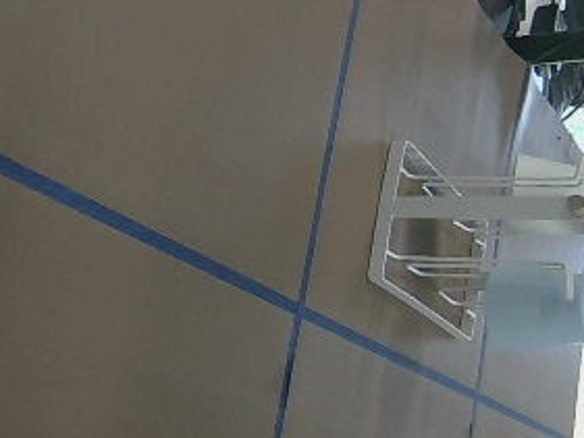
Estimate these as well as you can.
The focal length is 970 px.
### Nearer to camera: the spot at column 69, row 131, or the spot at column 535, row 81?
The spot at column 69, row 131.

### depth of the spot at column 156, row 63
~59.3 cm.

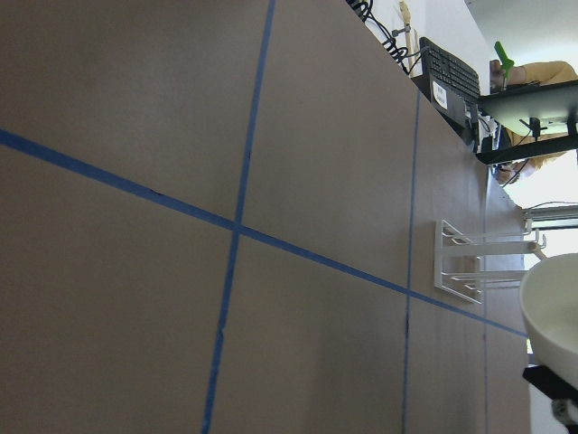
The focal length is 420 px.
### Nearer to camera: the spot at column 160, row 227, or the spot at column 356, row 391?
The spot at column 160, row 227.

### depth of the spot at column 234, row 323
~42.1 cm.

